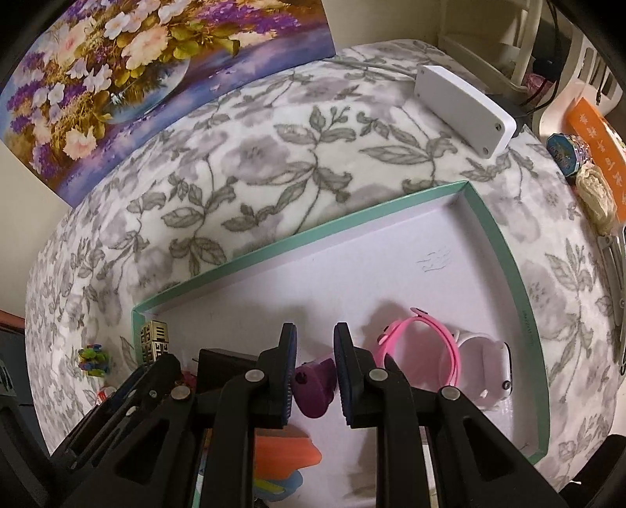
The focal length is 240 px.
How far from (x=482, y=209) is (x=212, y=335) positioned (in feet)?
0.719

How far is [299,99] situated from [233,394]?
28.2 centimetres

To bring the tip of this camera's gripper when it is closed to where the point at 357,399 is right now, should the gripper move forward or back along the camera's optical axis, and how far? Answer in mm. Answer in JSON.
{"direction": "back", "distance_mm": 59}

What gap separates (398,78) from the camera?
0.213 meters

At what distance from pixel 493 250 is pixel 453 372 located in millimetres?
91

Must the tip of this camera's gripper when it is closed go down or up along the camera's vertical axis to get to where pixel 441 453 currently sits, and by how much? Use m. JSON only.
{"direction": "down", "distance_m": 0.019}

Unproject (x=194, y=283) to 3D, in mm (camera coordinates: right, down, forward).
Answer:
(-87, 11, 163)

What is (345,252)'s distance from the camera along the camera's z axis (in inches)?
6.58

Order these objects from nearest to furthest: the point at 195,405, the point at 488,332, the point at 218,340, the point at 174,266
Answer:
the point at 195,405
the point at 488,332
the point at 218,340
the point at 174,266

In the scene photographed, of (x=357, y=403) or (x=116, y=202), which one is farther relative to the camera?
(x=116, y=202)

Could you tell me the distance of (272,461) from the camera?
0.339 ft

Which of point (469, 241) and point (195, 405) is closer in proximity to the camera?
point (195, 405)

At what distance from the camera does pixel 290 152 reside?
20.4cm

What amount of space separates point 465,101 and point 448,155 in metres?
0.060

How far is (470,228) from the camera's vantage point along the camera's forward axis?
0.150m

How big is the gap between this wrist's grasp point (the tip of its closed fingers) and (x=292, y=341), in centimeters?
2.7

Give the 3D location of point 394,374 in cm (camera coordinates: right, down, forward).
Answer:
(3.0, 3.8, 7.7)

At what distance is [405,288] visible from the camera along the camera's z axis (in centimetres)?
15.3

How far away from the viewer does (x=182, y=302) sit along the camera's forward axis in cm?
17.9

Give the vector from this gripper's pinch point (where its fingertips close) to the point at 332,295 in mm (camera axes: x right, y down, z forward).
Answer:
(13, -18, 32)

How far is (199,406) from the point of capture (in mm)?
65

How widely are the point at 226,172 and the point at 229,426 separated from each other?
0.220 meters

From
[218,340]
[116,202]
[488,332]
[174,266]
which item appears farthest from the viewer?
[116,202]

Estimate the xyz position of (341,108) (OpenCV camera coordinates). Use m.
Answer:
(0.031, -0.167, 0.208)

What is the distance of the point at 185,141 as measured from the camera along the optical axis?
248 millimetres

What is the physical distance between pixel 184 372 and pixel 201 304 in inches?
2.33

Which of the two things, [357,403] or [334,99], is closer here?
[357,403]
